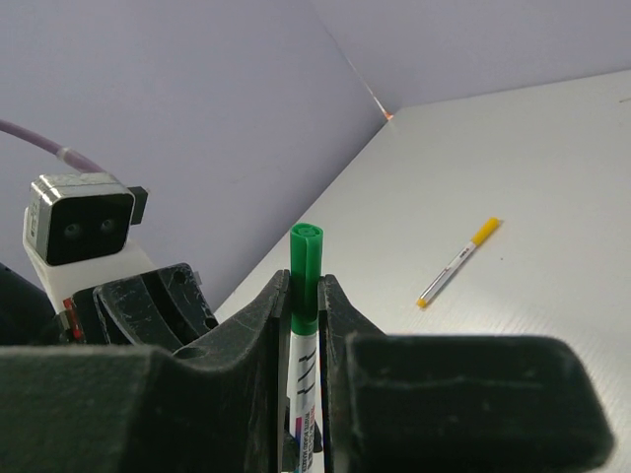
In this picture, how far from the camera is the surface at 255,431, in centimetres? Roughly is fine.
Approx. 7 centimetres

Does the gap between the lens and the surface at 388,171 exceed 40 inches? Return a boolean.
False

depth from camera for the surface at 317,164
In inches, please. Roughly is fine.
Approx. 35 inches

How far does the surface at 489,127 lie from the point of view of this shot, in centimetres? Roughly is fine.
Approx. 62 centimetres

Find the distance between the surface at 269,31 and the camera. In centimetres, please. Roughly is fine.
Approx. 78 centimetres

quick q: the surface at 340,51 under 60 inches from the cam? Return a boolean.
True

